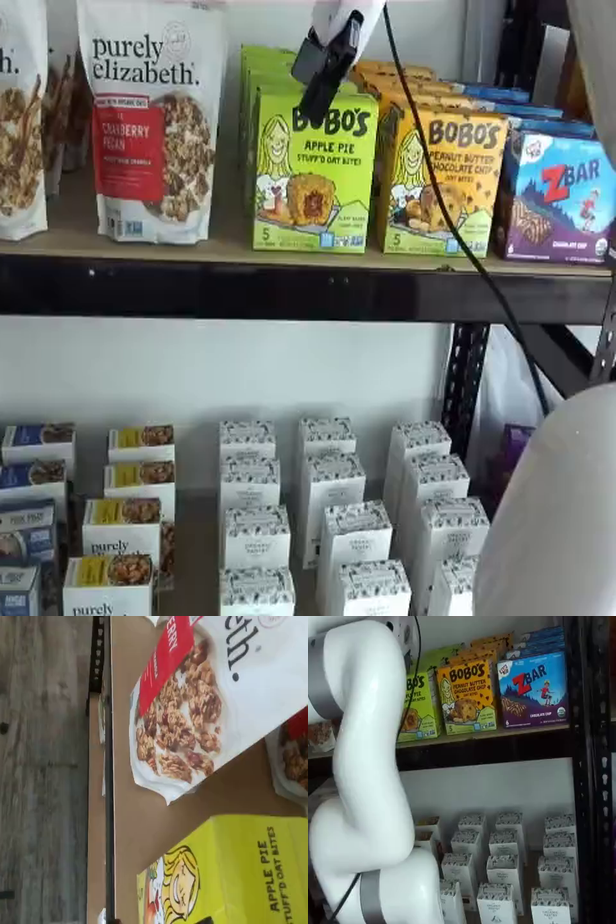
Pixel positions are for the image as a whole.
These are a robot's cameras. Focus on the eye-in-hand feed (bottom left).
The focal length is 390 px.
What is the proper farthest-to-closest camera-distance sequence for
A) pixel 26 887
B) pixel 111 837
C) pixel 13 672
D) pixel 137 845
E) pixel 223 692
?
pixel 13 672 → pixel 26 887 → pixel 111 837 → pixel 137 845 → pixel 223 692

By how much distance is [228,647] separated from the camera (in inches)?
8.50

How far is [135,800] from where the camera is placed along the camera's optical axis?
327 mm

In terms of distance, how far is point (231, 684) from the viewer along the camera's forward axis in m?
0.21

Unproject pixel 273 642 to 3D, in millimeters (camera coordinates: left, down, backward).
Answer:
(-57, -61, -188)

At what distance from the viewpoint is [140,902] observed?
0.908 feet

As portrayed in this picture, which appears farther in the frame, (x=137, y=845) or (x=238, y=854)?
(x=137, y=845)

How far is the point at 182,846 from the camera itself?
0.665ft

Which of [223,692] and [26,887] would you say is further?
[26,887]

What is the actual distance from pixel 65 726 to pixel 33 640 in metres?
0.34

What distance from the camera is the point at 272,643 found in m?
0.19

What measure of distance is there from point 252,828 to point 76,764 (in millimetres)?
990

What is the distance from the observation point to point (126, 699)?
0.37m

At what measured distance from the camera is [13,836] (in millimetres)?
997

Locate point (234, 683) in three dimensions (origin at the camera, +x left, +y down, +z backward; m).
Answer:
(-0.043, -0.047, -0.209)

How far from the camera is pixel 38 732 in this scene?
3.740 ft

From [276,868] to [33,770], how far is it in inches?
39.54

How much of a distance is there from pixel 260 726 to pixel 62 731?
101.3cm

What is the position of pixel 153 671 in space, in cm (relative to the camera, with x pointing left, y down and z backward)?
(0.0, -7.5, -29.5)

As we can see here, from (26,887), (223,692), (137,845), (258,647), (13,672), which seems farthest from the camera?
(13,672)

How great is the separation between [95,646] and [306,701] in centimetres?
86.9

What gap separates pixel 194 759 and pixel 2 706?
103.0 centimetres

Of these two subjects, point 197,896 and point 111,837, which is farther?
point 111,837
